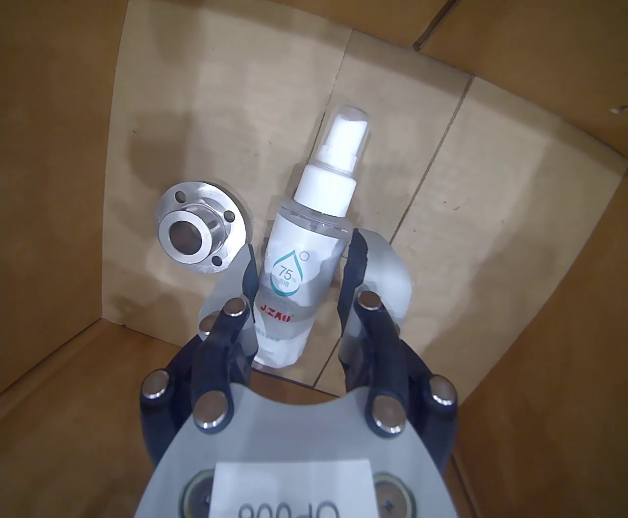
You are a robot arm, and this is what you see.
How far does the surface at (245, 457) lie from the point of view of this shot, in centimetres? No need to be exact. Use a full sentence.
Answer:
The surface at (245, 457) appears at a camera distance of 5 centimetres.
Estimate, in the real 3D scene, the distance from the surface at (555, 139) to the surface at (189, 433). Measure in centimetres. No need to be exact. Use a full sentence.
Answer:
The direct distance between the surface at (555, 139) and the surface at (189, 433) works out to 25 centimetres.
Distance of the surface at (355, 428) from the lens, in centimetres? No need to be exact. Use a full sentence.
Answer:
In camera coordinates, the surface at (355, 428) has a depth of 6 centimetres.
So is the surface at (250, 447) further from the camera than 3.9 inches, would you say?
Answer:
No
